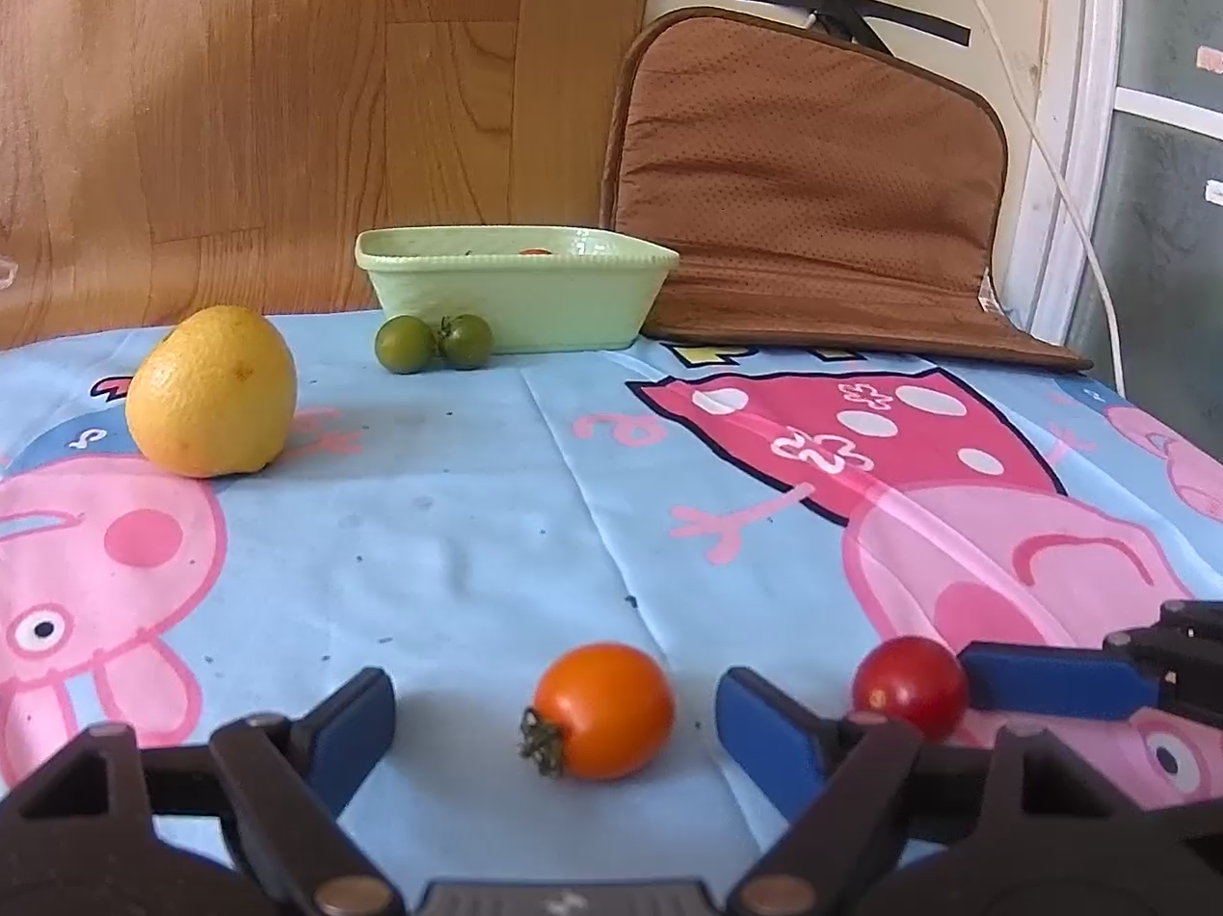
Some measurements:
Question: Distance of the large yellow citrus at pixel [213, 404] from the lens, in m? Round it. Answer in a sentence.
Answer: It's roughly 0.21 m from the lens.

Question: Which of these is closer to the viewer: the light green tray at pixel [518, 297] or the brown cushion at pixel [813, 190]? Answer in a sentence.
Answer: The light green tray is closest.

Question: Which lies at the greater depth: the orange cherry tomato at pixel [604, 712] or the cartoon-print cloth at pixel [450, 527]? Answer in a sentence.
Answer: The cartoon-print cloth is further away.

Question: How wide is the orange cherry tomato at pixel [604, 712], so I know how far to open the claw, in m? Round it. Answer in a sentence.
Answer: That'd be about 0.03 m.

